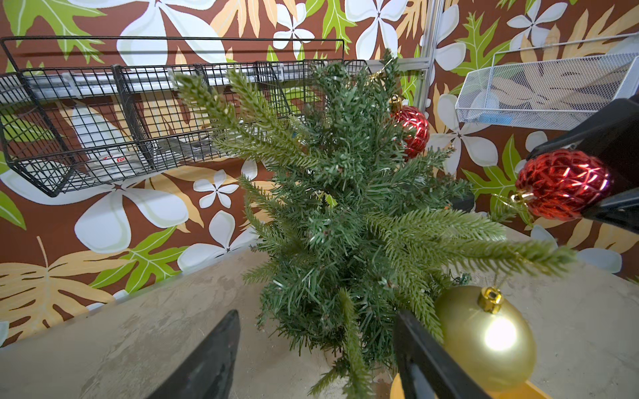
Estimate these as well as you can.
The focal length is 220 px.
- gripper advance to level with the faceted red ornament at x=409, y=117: 15.9 centimeters.
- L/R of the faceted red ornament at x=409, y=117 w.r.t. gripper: Right.
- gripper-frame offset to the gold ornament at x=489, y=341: Right 9.8 centimeters / down 3.9 centimeters / forward 1.7 centimeters.
